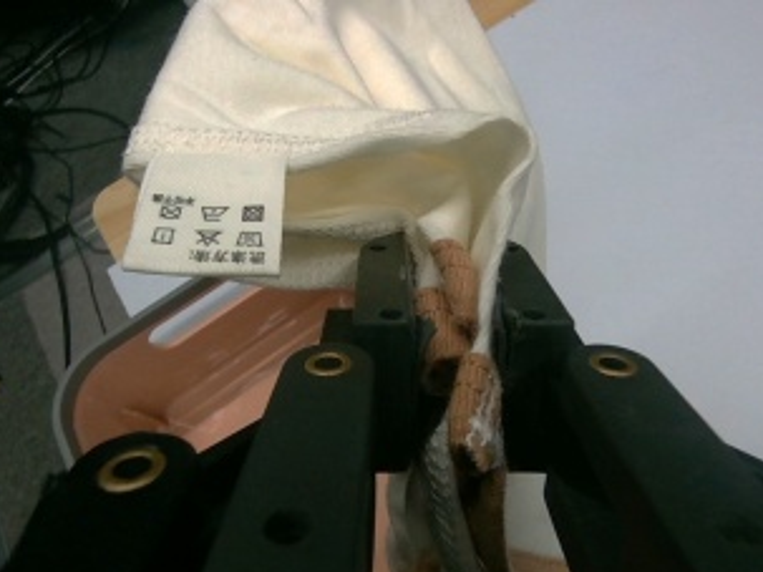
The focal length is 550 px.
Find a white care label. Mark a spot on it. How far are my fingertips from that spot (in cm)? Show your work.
Where the fingertips would meet: pixel (449, 312), depth ≈ 11.2 cm
White care label: pixel (205, 233), depth ≈ 9.3 cm
Ahead = object depth − fingertip depth = 9.3 − 11.2 = -1.9 cm
Right of the fingertips ≈ -4.3 cm
Down from the fingertips ≈ -1.4 cm
Total distance = √(ahead² + right² + down²) = √((-1.9)² + (-4.3)² + (-1.4)²) = 4.9 cm
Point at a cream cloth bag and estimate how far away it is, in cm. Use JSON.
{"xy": [331, 107], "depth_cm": 10.6}
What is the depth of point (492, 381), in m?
0.086
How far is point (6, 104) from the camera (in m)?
1.460
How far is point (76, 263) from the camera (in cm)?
131.2
